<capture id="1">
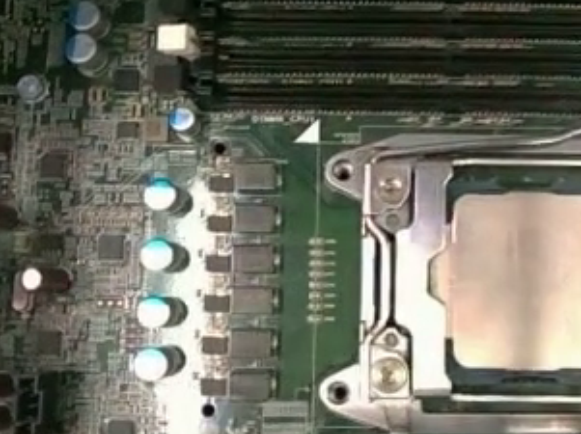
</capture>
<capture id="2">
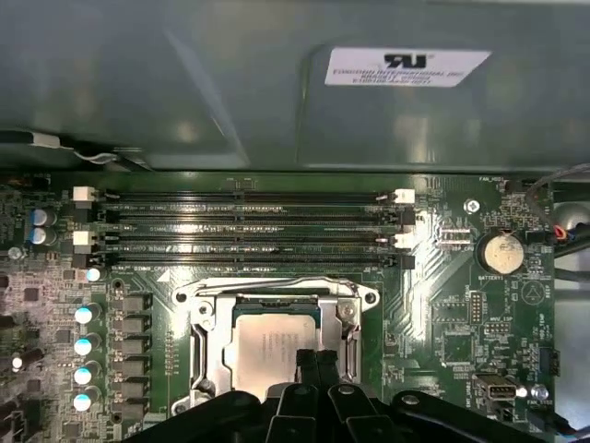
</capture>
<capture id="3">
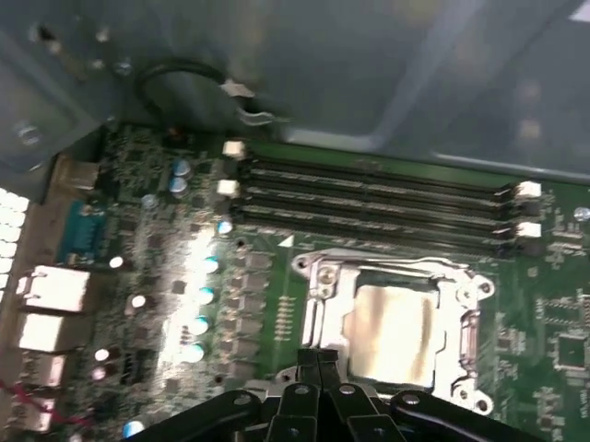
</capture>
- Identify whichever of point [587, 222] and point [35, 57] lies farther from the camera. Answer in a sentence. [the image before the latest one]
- Measured from the camera, the farther of point [587, 222] and point [35, 57] is point [587, 222].
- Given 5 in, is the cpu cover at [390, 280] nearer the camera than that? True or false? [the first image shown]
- false
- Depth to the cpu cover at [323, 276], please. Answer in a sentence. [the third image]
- The image puts the cpu cover at [323, 276] at a depth of 7.0 in.
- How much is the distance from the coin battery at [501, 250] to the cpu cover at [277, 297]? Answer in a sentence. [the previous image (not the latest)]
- The 3D distance between the coin battery at [501, 250] and the cpu cover at [277, 297] comes to 4.4 in.
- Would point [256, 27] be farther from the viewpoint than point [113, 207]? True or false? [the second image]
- false
